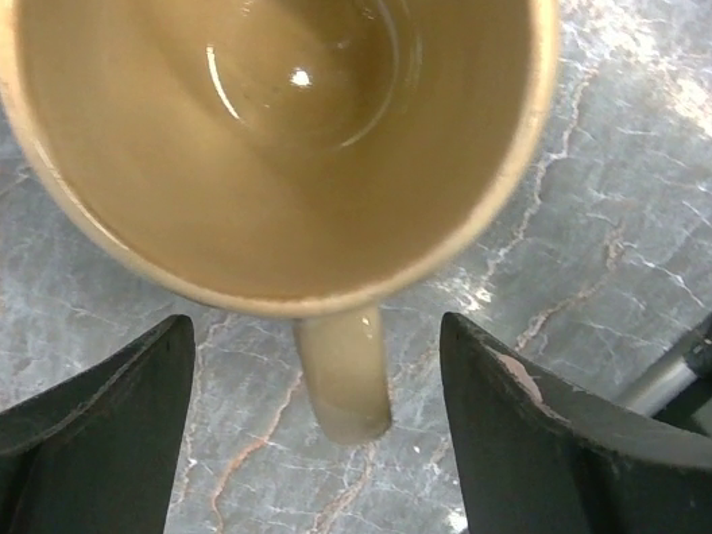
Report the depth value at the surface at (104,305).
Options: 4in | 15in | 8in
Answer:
8in
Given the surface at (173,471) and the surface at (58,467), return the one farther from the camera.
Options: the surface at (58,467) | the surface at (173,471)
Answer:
the surface at (173,471)
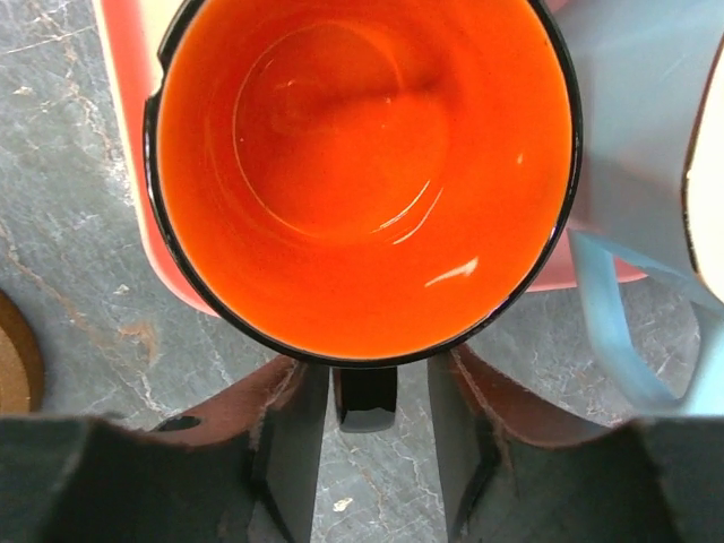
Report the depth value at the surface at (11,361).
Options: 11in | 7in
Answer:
7in
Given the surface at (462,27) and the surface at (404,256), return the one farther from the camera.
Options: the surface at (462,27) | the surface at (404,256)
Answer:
the surface at (404,256)
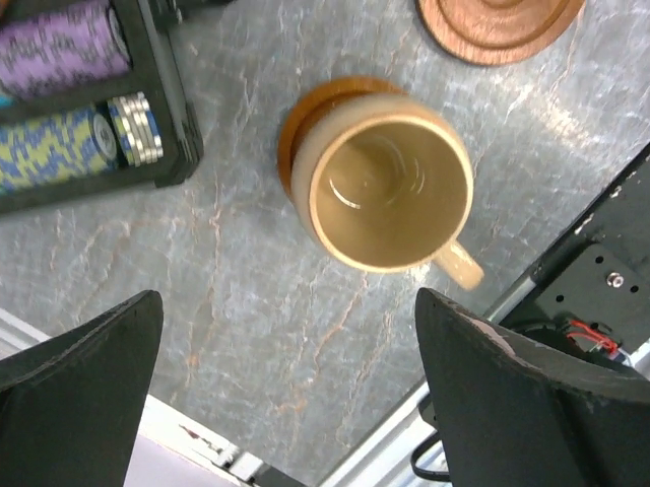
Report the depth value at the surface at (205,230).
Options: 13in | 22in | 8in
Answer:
13in
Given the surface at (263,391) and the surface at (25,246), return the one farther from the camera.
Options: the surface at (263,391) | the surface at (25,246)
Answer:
the surface at (263,391)
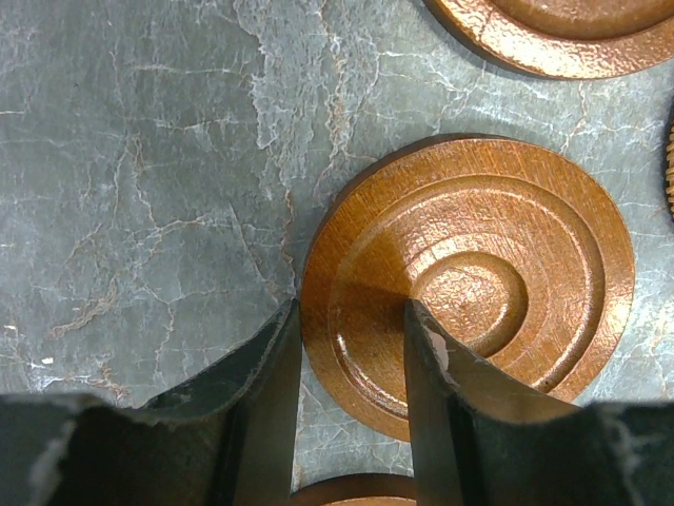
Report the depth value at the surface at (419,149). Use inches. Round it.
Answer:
5in.
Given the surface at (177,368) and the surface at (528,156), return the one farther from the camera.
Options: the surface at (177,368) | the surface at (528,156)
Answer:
the surface at (177,368)
